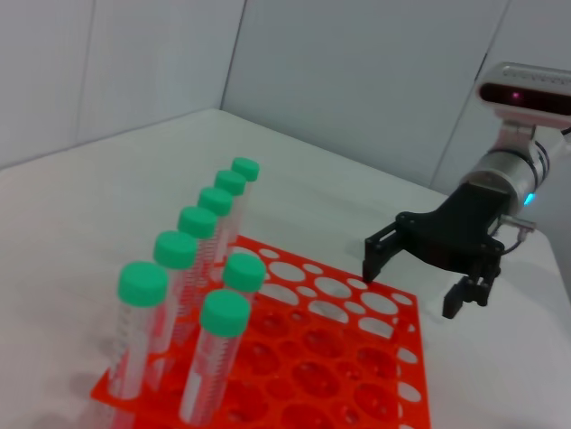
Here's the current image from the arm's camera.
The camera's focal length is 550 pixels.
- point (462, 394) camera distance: 0.436 metres
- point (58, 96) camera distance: 0.557 metres
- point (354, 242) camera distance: 0.627 metres
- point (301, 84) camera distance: 0.905 metres
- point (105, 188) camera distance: 0.559 metres
